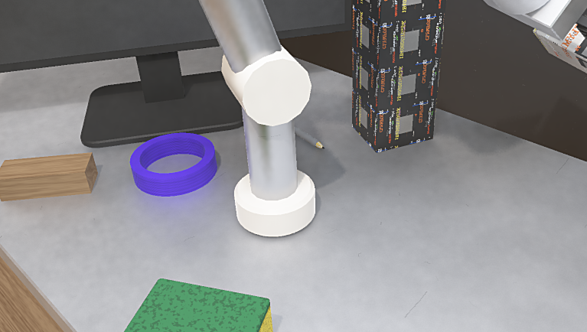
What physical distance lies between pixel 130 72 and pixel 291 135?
0.48 meters

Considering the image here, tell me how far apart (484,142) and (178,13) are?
1.359ft

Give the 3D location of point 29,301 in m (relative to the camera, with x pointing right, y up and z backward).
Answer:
(-0.778, -0.400, -1.709)

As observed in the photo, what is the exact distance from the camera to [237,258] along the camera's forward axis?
0.56 m

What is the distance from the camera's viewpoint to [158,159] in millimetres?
710

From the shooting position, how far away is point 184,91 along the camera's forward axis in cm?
83.9

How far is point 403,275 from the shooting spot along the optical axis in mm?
530

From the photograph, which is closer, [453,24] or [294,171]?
[294,171]

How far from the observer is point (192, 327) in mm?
439

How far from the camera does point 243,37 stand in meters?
0.47

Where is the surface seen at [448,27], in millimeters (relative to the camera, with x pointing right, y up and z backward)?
(250, 224, -946)

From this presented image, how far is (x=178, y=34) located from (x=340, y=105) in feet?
0.77

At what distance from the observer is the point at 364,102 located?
695mm

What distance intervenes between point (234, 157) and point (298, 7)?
22.3 centimetres

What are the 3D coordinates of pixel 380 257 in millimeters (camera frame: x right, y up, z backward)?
(82, -86, -550)

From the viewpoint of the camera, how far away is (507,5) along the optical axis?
50.8 centimetres

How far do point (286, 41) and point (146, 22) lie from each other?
53.9 cm

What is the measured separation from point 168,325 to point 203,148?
288 mm

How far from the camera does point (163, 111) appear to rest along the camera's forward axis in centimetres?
79.2
